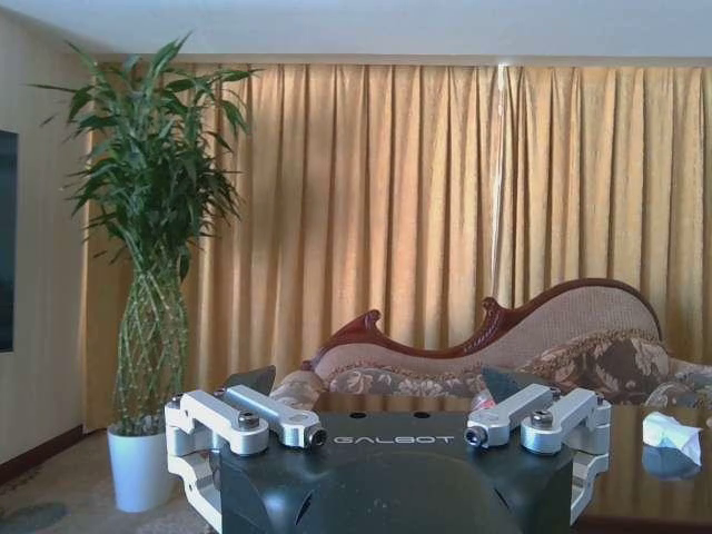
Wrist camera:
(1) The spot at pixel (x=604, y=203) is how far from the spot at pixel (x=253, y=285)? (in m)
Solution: roughly 2.197 metres
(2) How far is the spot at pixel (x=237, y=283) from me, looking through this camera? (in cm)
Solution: roughly 267.7 centimetres
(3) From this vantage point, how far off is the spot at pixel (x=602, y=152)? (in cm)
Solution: roughly 263.8 centimetres
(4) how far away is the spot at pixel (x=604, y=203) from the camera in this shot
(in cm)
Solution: roughly 263.1 centimetres
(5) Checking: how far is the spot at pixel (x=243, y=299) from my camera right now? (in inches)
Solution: roughly 105.6 inches
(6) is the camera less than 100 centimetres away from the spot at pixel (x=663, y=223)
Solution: no
